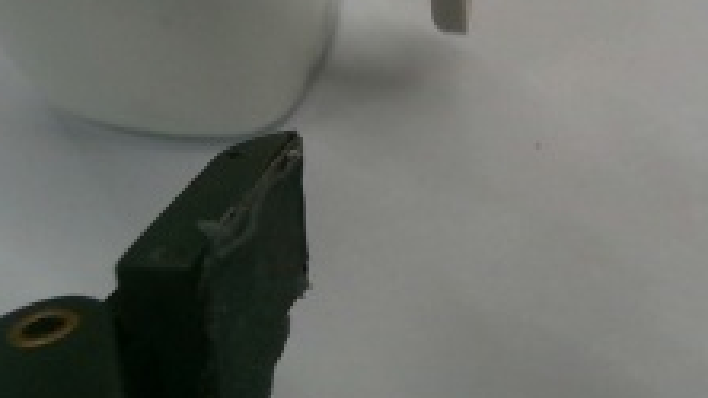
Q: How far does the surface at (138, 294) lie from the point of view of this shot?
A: Depth: 7.3 cm.
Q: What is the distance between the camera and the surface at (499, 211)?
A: About 16.7 cm.
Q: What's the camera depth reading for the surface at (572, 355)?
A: Somewhere near 15.2 cm.
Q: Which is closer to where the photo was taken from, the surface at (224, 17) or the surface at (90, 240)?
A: Looks like the surface at (224, 17).
